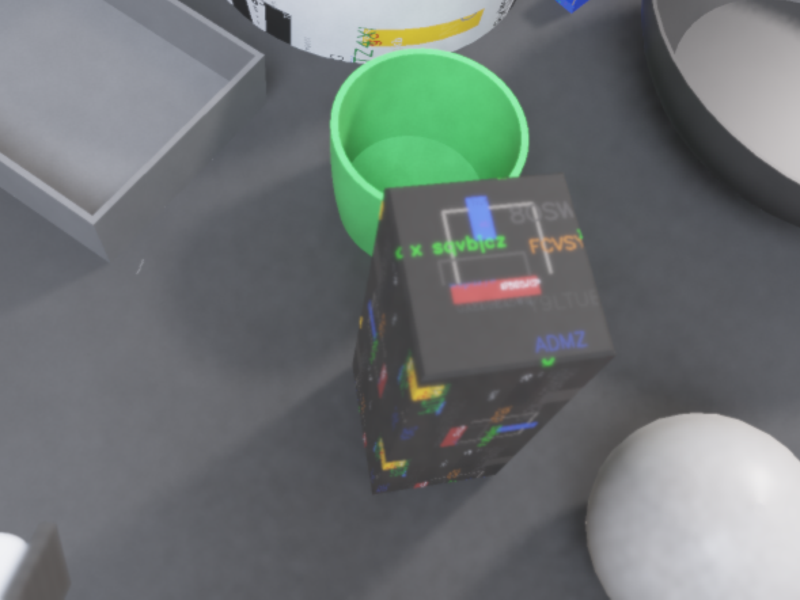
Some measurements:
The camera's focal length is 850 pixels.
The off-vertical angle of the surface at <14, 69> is 90 degrees.
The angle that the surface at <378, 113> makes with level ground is 84 degrees.
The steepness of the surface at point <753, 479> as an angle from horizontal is 11 degrees.
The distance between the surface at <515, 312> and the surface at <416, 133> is 0.14 metres.
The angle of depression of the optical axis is 66 degrees.
